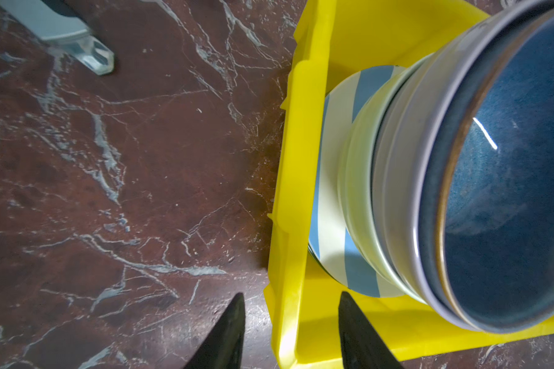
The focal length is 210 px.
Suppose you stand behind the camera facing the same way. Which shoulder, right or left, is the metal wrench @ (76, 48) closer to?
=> left
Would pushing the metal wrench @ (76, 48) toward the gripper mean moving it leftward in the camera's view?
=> no
